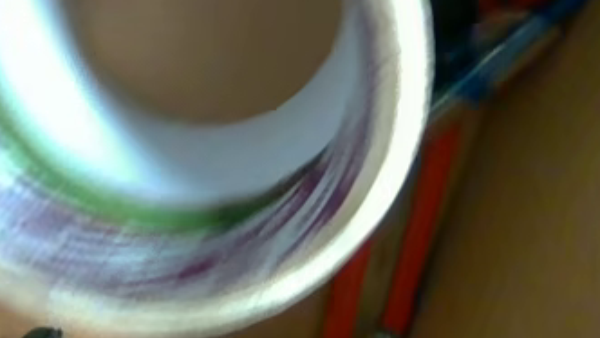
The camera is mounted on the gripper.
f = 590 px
Between the point at (x=114, y=337) and the blue pen at (x=508, y=49), the one that comes first in depth is the blue pen at (x=508, y=49).
The depth of the point at (x=174, y=100) is 169 mm.
From the lens, the point at (x=309, y=18) is about 163 mm away.
